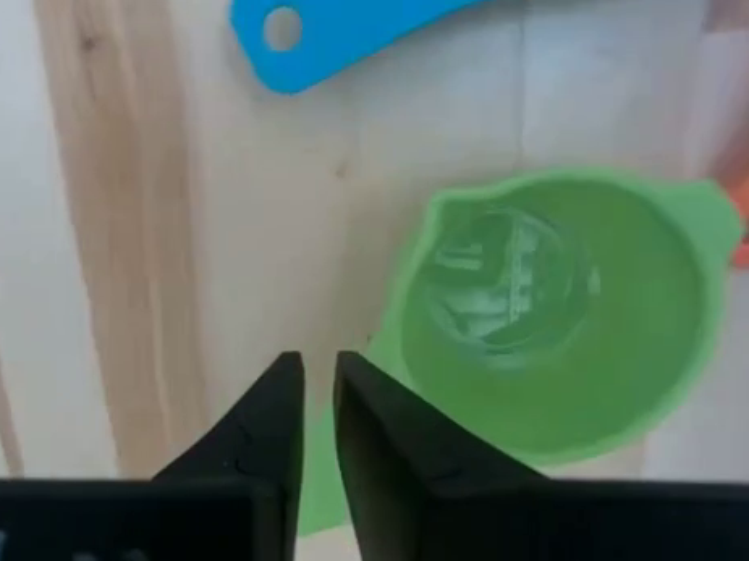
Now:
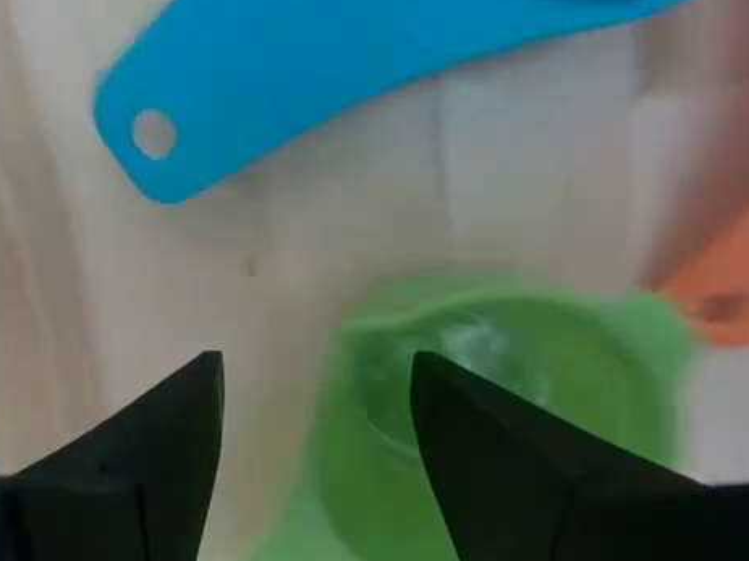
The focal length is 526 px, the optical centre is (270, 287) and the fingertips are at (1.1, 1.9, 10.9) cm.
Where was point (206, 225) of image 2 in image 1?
[305, 125]
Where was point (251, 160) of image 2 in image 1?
[364, 56]
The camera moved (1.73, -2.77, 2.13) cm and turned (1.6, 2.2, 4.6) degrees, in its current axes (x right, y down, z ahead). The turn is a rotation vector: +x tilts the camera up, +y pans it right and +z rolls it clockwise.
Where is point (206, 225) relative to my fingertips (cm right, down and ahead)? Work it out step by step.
Same point in image 1: (305, 125)
Lens distortion: small
Without the rotation = (305, 125) rotated by (-1.6, -2.2, -4.6) degrees = (272, 140)
Shift in y = 140 - 225 = -85 px
Pixels from centre = 140 - 287 = -147 px
Depth = (focal length * move down - pixels from centre * move ahead) / shift = (526 * (-2.77) - (-147) * 2.13) / (-85) = (-1457.02 - (-313.11)) / (-85) = -1143.91 / (-85) = 13.5 cm
Right of the camera = (x - centre x) * depth / focal length = (206 - 270) * 13.5 / 526 = -1.6 cm
Down from the camera = (y - centre y) * depth / focal length = (225 - 287) * 13.5 / 526 = -1.6 cm
Offset = (right, down, depth) - fingertips = (-1.6, -1.6, 13.5) - (1.1, 1.9, 10.9) = (-2.7, -3.5, 2.6) cm
Between the fingers? no
